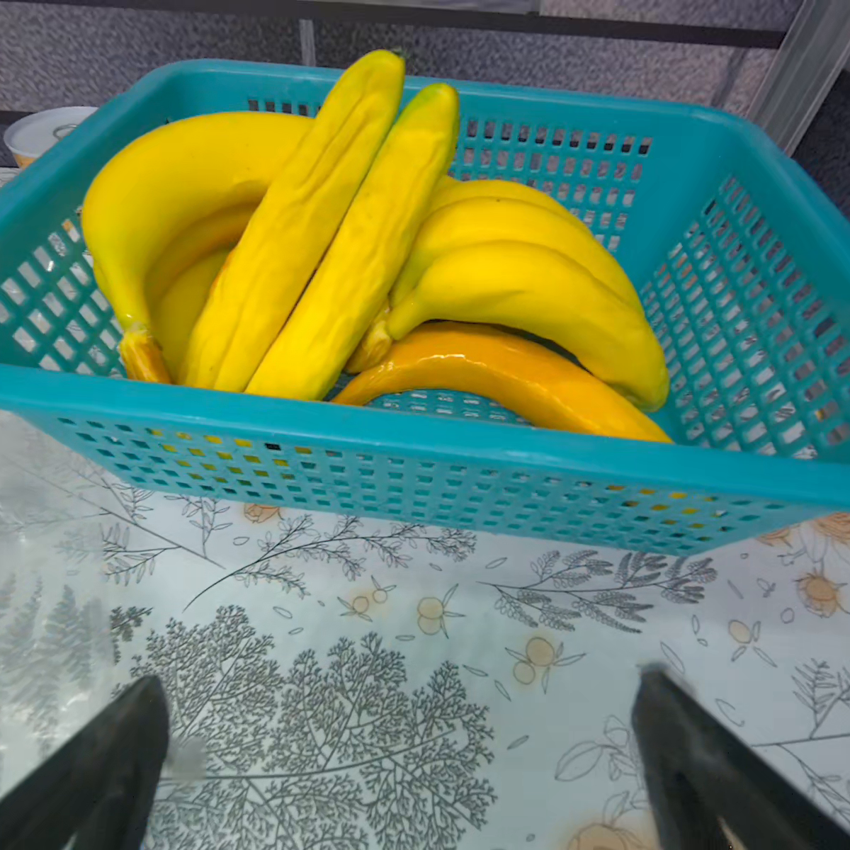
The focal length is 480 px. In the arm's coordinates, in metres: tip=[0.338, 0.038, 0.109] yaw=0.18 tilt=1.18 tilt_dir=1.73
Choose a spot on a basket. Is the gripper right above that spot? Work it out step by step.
Basket: at (829, 409)
Going straight down, the gripper lands at: (386, 773)
Error right in the picture ≈ 0.176 m
Error up in the picture ≈ 0.108 m
Picture right, in the arm's axes = (cos(yaw), sin(yaw)) = (cos(0.18), sin(0.18)) = (0.984, 0.179)
Picture up, in the arm's axes = (-sin(yaw), cos(yaw)) = (-0.179, 0.984)
Move = error right * picture right + error up * picture up = 0.176 * (0.984, 0.179) + 0.108 * (-0.179, 0.984) = (0.154, 0.138) m
Target = tip + move = (0.338, 0.038) + (0.154, 0.138) = (0.492, 0.176) m
Length of the move = sqrt(0.154^2 + 0.138^2) = 0.207 m
Lined up (within 0.02 m)? 0.207 >= 0.02, so no
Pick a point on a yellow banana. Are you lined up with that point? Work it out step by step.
Yellow banana: at (361, 263)
Going straight down, the gripper lands at: (386, 773)
Error right in the picture ≈ -0.015 m
Error up in the picture ≈ 0.167 m
Picture right, in the arm's axes = (cos(yaw), sin(yaw)) = (cos(0.18), sin(0.18)) = (0.984, 0.179)
Picture up, in the arm's axes = (-sin(yaw), cos(yaw)) = (-0.179, 0.984)
Move = error right * picture right + error up * picture up = -0.015 * (0.984, 0.179) + 0.167 * (-0.179, 0.984) = (-0.045, 0.162) m
Target = tip + move = (0.338, 0.038) + (-0.045, 0.162) = (0.293, 0.200) m
Length of the move = sqrt((-0.045)^2 + 0.162^2) = 0.168 m
Lined up (within 0.02 m)? 0.168 >= 0.02, so no
